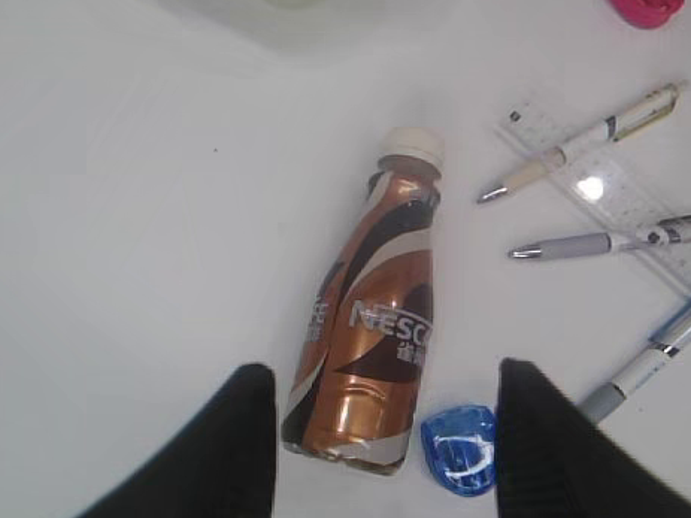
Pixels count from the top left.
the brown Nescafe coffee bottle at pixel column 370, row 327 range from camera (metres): 0.326
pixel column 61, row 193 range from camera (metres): 0.380
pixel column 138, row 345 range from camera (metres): 0.370
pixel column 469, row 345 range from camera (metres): 0.385
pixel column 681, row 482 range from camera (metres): 0.383
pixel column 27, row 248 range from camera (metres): 0.373
